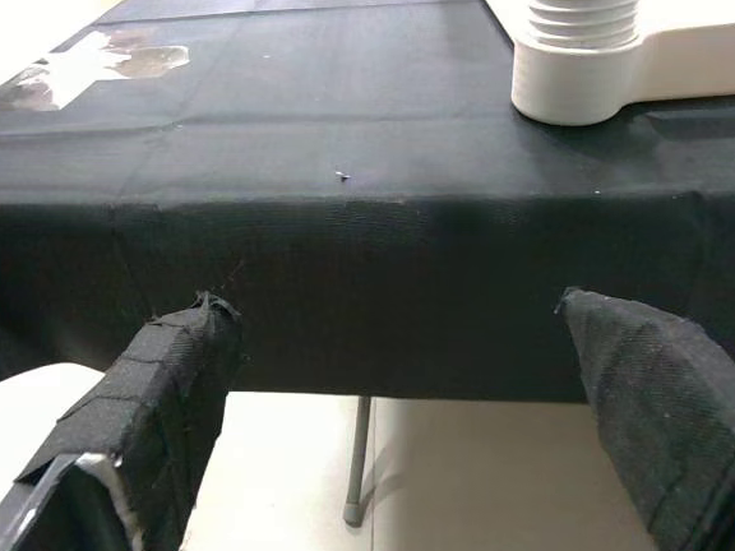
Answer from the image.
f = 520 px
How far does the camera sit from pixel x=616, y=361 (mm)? 85 millimeters
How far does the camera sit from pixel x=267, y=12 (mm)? 444 millimeters
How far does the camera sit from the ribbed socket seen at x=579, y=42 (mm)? 221 millimeters
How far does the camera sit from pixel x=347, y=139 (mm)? 263 millimeters
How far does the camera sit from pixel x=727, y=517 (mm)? 62 millimeters
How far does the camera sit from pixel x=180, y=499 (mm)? 77 millimeters
